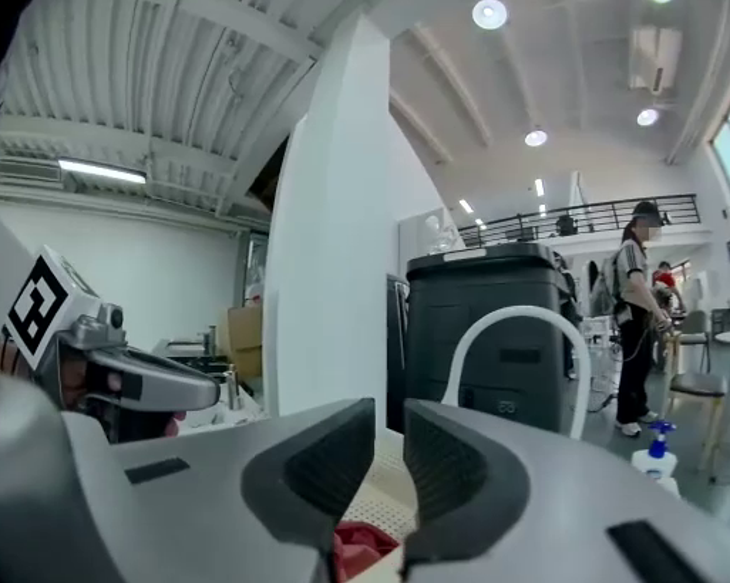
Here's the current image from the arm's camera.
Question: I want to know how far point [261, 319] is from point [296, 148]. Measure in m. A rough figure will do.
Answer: around 1.3 m

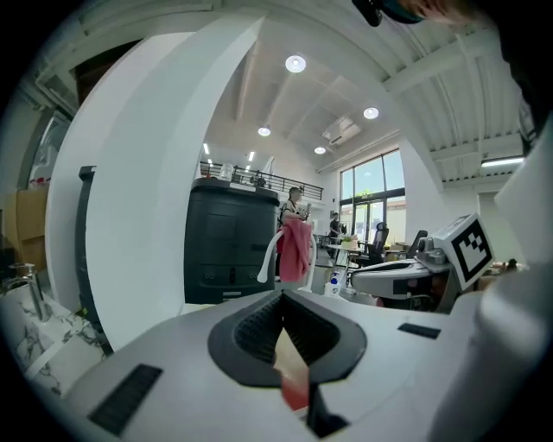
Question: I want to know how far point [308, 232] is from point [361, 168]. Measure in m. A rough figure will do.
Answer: around 6.2 m

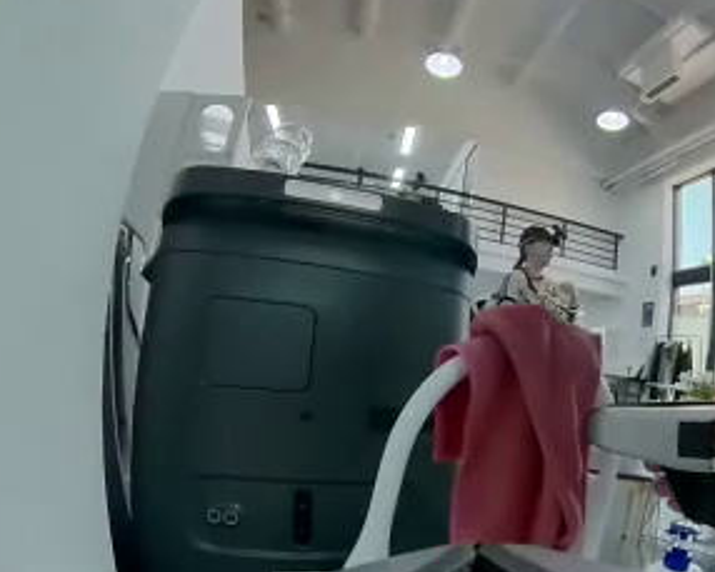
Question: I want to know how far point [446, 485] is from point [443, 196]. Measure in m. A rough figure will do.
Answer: around 5.5 m

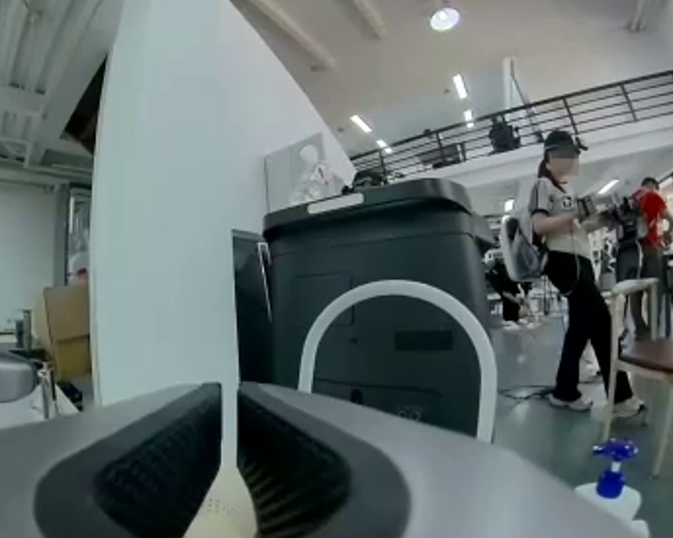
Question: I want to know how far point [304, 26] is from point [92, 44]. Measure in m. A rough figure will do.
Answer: around 4.6 m

